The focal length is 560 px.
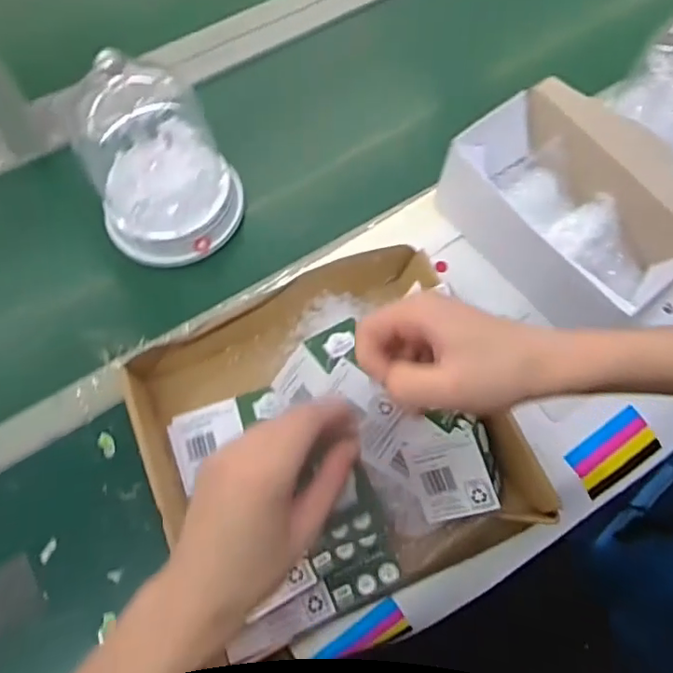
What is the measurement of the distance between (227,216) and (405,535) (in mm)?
386

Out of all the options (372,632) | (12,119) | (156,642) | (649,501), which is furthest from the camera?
(649,501)

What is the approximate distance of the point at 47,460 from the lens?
532mm

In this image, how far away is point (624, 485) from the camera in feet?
1.751

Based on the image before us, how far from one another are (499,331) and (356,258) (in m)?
0.259

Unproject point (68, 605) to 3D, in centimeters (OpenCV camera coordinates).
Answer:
(-23.1, 23.2, 48.3)

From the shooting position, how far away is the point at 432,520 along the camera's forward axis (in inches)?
18.66

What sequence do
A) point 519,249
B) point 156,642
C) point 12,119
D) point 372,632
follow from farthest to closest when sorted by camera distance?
1. point 12,119
2. point 519,249
3. point 372,632
4. point 156,642

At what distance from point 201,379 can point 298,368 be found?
107 mm

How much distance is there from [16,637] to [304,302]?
15.25 inches

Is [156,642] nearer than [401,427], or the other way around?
[156,642]

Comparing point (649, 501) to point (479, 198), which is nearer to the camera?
point (479, 198)

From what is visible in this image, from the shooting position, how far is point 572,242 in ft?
1.821

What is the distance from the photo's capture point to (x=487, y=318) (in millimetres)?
325

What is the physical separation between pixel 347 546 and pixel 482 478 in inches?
4.92

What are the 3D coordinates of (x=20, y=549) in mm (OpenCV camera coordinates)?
(-281, 190, 500)

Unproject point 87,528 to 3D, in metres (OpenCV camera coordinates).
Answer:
(-0.226, 0.174, 0.509)

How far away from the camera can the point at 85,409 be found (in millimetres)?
552

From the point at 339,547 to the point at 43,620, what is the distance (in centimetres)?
26.3

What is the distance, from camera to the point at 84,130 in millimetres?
524

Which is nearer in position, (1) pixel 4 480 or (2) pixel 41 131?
(1) pixel 4 480

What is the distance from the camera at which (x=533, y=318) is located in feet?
1.951

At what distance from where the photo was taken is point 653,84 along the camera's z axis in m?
0.579
